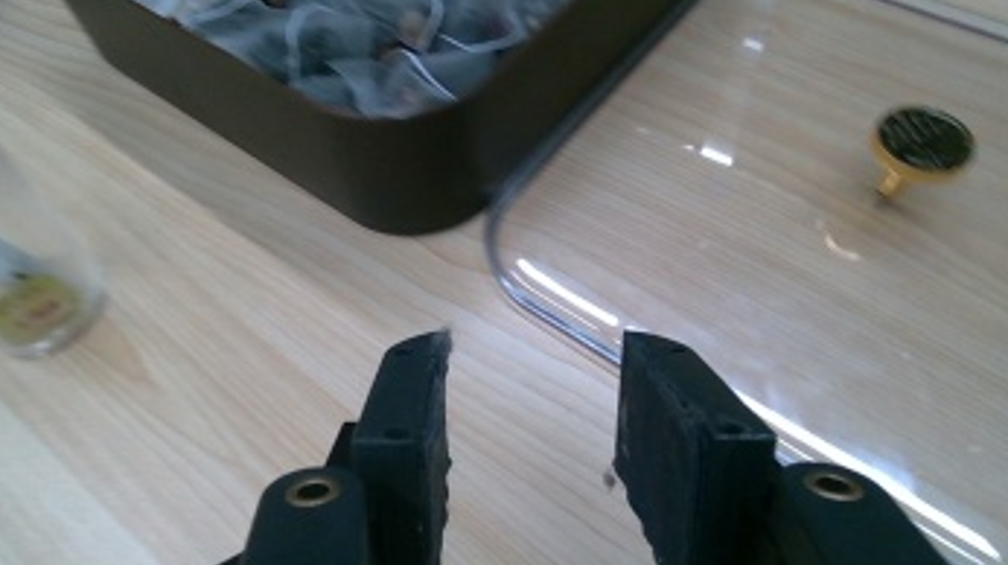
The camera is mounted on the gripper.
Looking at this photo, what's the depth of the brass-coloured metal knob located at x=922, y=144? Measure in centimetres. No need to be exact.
23
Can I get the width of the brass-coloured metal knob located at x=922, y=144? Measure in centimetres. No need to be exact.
4
